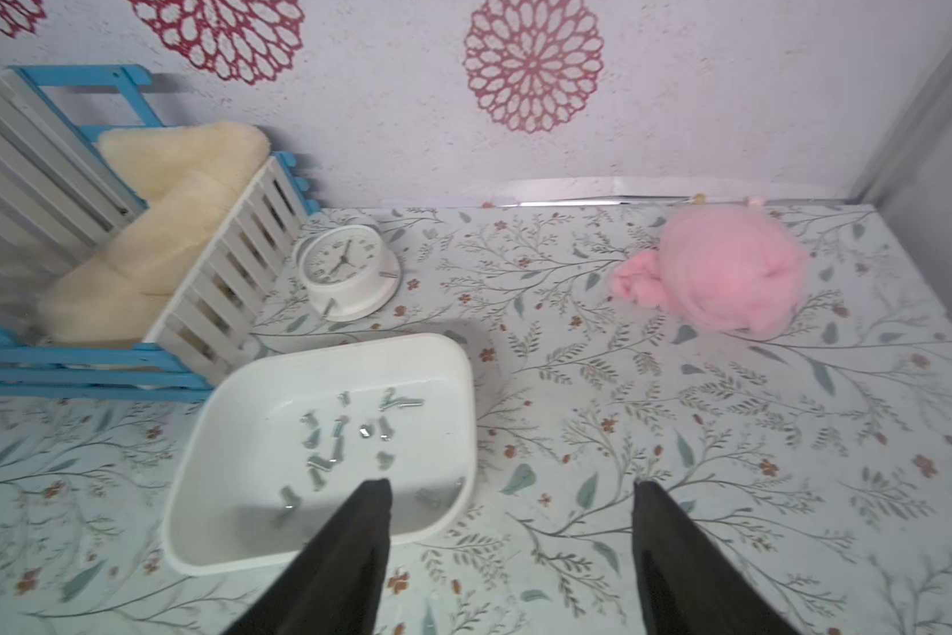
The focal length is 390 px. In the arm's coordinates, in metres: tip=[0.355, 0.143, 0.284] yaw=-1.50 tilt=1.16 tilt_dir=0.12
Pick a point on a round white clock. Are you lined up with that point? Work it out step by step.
Round white clock: pixel (350, 271)
Where the gripper would land if lowered vertically: (542, 591)
Gap right in the picture ≈ -0.215 m
Gap up in the picture ≈ 0.280 m
Picture right, in the arm's axes = (cos(yaw), sin(yaw)) = (cos(-1.50), sin(-1.50)) = (0.071, -0.997)
Picture up, in the arm's axes = (-sin(yaw), cos(yaw)) = (0.997, 0.071)
Move = gap right × picture right + gap up × picture up = -0.215 × (0.071, -0.997) + 0.280 × (0.997, 0.071) = (0.264, 0.234) m
Goal = tip + move = (0.355, 0.143) + (0.264, 0.234) = (0.619, 0.377) m
Length of the move = √(0.264² + 0.234²) = 0.353 m
Lined up (within 0.02 m)? 0.353 ≥ 0.02, so no
